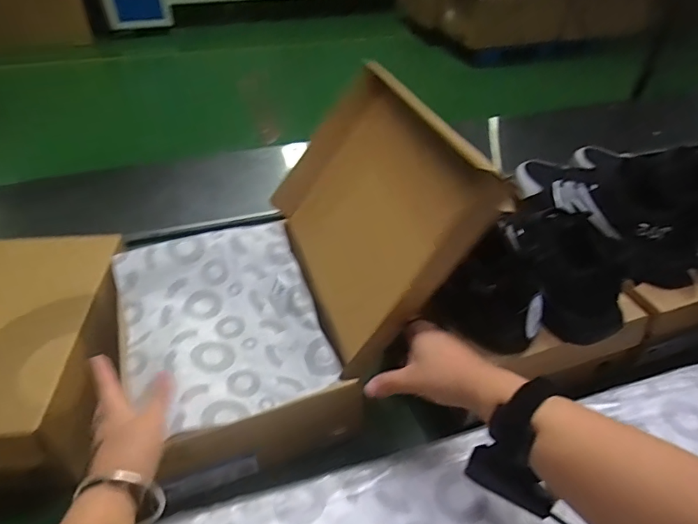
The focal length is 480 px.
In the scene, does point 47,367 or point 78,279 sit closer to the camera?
point 47,367

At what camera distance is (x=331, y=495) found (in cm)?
43.7

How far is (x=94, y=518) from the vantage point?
1.033ft

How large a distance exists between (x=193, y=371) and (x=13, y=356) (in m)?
0.183

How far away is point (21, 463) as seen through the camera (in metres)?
0.451

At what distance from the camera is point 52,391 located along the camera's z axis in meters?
0.468

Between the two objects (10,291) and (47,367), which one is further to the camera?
(10,291)

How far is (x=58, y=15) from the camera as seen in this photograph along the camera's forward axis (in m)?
2.194

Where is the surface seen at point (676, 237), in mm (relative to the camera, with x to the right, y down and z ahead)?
(381, -29, 554)

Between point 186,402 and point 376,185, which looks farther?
point 376,185

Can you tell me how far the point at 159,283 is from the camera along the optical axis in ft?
1.951

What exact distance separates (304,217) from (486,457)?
358mm

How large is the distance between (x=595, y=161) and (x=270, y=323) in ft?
1.713

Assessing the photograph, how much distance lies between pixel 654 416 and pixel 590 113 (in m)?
0.993

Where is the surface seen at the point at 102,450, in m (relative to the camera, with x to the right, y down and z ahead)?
(-0.188, 0.143, 0.363)

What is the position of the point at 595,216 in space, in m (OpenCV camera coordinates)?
(0.313, -0.057, 0.605)

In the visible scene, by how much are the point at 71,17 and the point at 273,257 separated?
230.6 cm

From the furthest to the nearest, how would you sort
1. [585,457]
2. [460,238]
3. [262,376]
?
[262,376], [460,238], [585,457]

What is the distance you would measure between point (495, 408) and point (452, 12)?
2.615 metres

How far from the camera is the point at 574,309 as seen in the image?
511 mm

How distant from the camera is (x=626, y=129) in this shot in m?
1.211

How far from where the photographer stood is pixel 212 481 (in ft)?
1.675

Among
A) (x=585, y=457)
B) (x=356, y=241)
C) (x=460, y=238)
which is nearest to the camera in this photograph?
(x=585, y=457)
